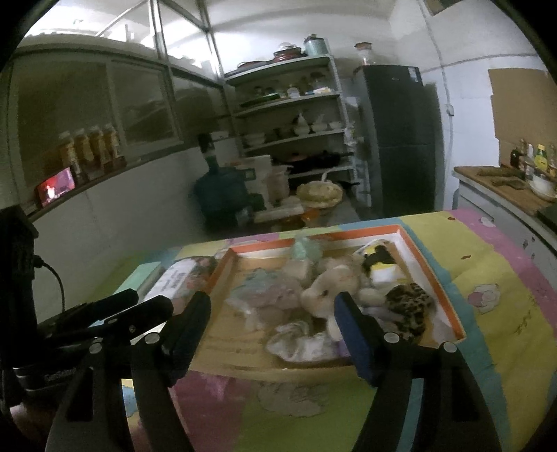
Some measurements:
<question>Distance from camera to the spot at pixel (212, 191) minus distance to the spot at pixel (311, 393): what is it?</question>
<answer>The camera's distance to the spot at pixel (212, 191) is greater than its distance to the spot at pixel (311, 393) by 86.0 cm.</answer>
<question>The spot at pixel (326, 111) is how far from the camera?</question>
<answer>From the lens, the spot at pixel (326, 111) is about 180.5 cm away.</answer>
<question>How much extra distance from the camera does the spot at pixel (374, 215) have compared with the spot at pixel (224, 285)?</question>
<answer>Along the depth axis, the spot at pixel (374, 215) lies beyond the spot at pixel (224, 285) by 169.1 cm.</answer>
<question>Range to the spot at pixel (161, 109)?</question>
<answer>The spot at pixel (161, 109) lies at roughly 93.0 cm from the camera.</answer>
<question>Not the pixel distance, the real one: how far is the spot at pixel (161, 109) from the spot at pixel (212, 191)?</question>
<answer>distance from the spot at pixel (161, 109) to the spot at pixel (212, 191) is roughly 60.8 cm</answer>
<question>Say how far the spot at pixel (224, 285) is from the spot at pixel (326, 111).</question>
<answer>The distance separating the spot at pixel (224, 285) and the spot at pixel (326, 111) is roughly 205.7 cm.</answer>
